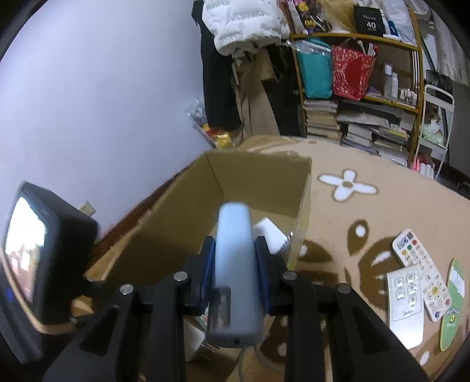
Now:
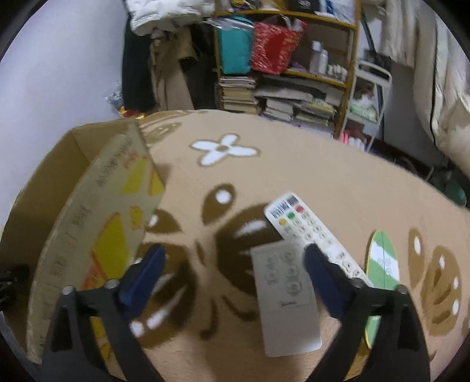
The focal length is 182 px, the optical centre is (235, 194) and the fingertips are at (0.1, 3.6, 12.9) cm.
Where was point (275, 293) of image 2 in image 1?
[401, 305]
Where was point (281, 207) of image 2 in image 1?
[403, 241]
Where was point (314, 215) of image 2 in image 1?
[422, 247]
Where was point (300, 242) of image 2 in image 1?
[416, 267]
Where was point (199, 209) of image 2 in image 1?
[344, 242]
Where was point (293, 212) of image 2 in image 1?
[411, 244]
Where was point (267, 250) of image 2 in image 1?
[397, 274]
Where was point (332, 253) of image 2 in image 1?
[432, 275]
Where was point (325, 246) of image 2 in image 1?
[429, 270]
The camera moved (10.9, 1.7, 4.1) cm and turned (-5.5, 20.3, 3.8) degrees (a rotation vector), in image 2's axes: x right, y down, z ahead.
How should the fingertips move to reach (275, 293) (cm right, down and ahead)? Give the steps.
Match in image 1: (401, 305)
Lens distortion: too large to triangulate
Depth ~ 13.4 cm
Right of the camera ~ 3.4 cm
Down from the camera ~ 8.3 cm
From the fingertips = (right, down, depth) - fingertips = (3.4, 8.3, 13.4) - (0.1, 3.6, 12.9) = (3.3, 4.7, 0.5) cm
Would closing now pinch that exact spot? no
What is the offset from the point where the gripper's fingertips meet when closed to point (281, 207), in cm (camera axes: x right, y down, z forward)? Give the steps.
Match in image 1: (403, 241)
Lens distortion: too large to triangulate
Depth ~ 18.7 cm
Right of the camera ~ 4.9 cm
Down from the camera ~ 1.4 cm
From the fingertips = (right, down, depth) - fingertips = (4.9, 1.4, 18.7) - (0.1, 3.6, 12.9) = (4.8, -2.2, 5.8) cm
Would closing now pinch that exact spot? no
